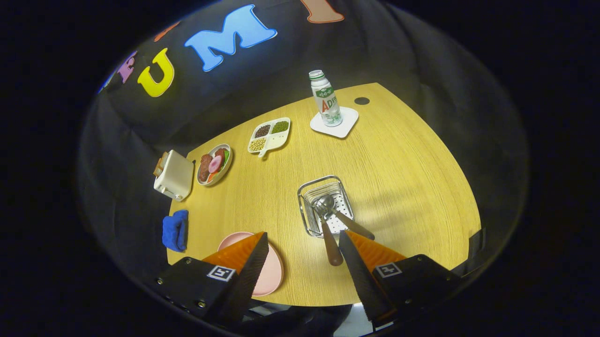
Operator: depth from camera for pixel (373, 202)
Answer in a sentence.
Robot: In this image, the depth of pixel (373, 202) is roughly 26.6 cm.
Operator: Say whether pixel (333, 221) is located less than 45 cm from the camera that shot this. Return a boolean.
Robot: True
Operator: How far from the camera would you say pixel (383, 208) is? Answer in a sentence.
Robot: Relative to the camera, pixel (383, 208) sits at a depth of 25.2 cm.
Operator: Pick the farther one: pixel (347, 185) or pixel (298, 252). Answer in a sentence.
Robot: Of pixel (347, 185) and pixel (298, 252), the one with the larger depth is pixel (347, 185).
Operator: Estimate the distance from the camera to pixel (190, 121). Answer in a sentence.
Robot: From the look of it, pixel (190, 121) is 61.6 cm from the camera.
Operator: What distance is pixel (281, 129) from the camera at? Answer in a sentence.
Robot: Pixel (281, 129) is at a depth of 49.9 cm.
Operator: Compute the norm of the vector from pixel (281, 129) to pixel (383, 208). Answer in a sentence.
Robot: The straight-line distance between pixel (281, 129) and pixel (383, 208) is 41.3 cm.
